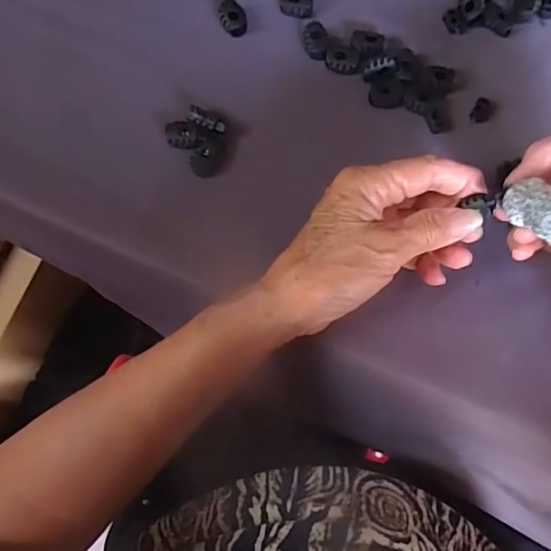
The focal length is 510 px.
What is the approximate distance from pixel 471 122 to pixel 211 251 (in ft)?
0.65

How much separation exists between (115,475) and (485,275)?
253mm

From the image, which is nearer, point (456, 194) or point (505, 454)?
point (456, 194)

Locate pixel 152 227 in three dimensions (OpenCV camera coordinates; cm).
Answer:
(-8.6, -3.0, 35.8)

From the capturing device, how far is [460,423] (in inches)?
13.09

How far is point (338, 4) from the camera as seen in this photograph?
38.4 centimetres

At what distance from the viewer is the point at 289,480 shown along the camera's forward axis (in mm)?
333

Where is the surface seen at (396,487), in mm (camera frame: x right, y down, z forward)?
(82, 146, 328)

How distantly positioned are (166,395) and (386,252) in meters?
0.14

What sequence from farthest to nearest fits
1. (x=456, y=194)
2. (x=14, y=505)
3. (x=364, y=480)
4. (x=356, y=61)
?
1. (x=356, y=61)
2. (x=364, y=480)
3. (x=456, y=194)
4. (x=14, y=505)

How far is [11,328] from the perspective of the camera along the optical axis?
2.220 ft

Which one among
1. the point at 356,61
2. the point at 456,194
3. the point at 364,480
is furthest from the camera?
the point at 356,61

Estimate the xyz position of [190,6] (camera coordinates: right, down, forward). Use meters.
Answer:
(-0.060, -0.182, 0.384)

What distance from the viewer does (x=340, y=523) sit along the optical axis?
286 mm

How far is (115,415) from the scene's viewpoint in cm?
26.5

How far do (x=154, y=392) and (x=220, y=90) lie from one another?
0.21 meters

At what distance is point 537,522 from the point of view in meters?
0.35

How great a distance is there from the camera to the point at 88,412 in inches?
10.60

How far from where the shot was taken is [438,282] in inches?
12.15

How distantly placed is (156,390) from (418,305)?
0.560ft

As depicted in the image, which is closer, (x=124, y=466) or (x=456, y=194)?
(x=124, y=466)

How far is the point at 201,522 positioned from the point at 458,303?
222 mm

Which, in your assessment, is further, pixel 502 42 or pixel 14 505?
pixel 502 42
